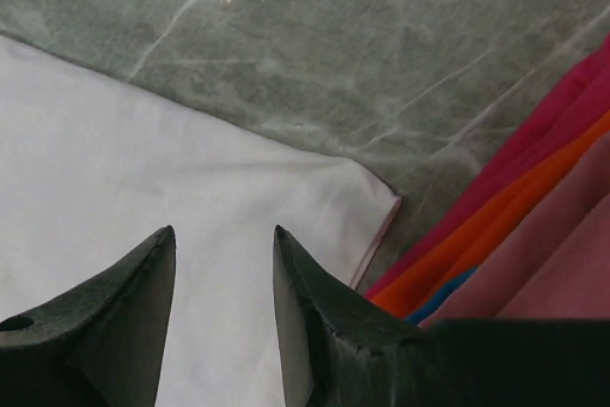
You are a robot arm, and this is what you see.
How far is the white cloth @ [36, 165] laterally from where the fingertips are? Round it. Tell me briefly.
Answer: 0.10 m left.
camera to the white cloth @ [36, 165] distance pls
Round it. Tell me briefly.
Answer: Approximately 0.23 m.
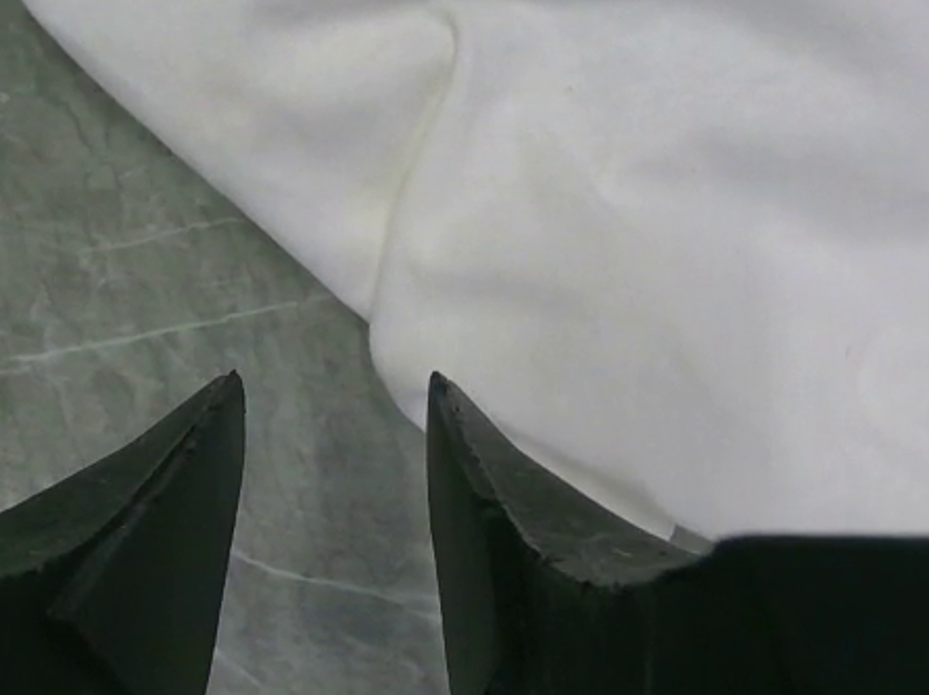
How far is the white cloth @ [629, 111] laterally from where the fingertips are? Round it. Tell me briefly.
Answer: 0.06 m right.
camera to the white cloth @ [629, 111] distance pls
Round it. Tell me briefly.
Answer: Approximately 0.18 m.
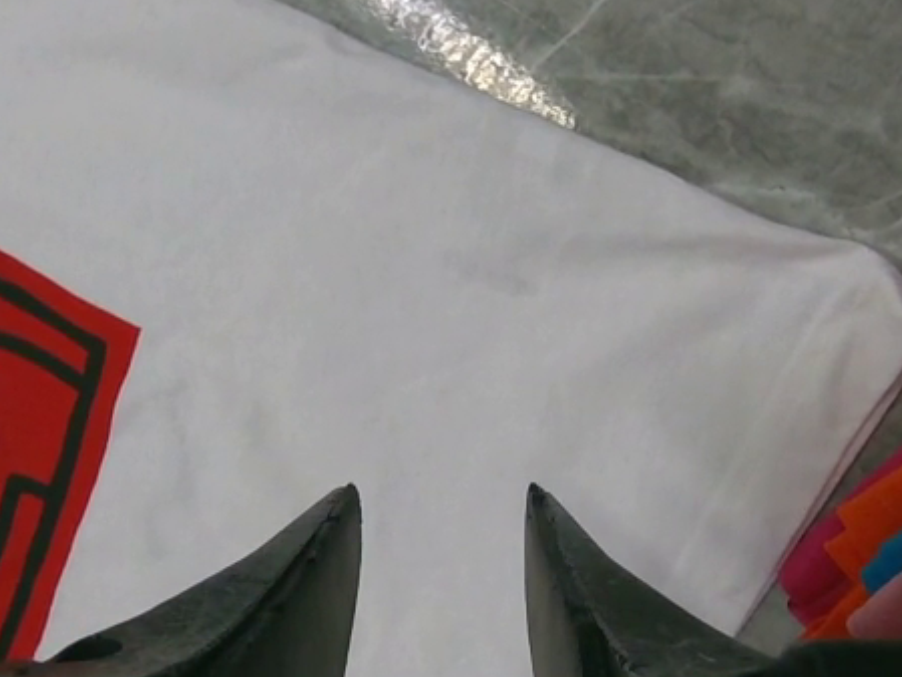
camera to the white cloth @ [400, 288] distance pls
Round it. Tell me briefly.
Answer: Approximately 0.24 m.
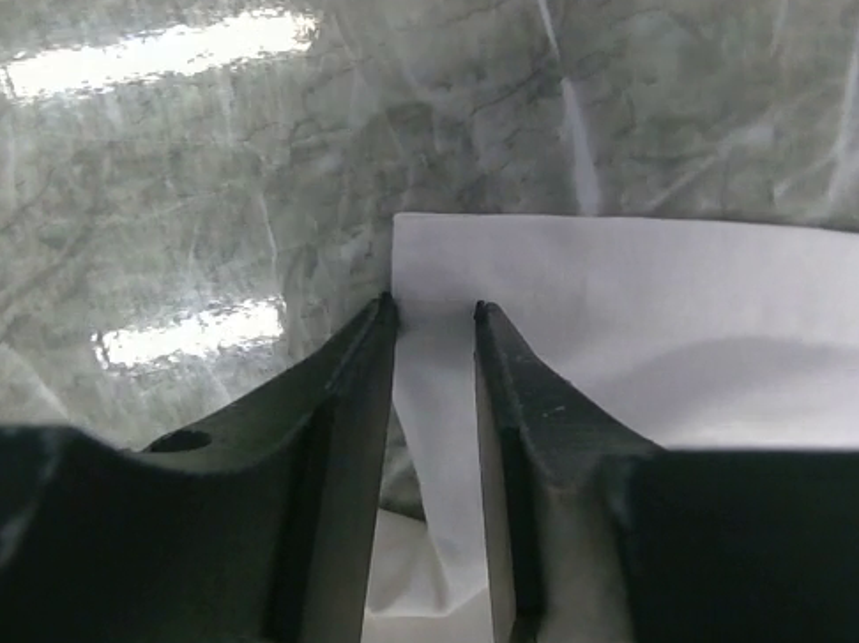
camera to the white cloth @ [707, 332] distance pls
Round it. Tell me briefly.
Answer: Approximately 0.16 m.
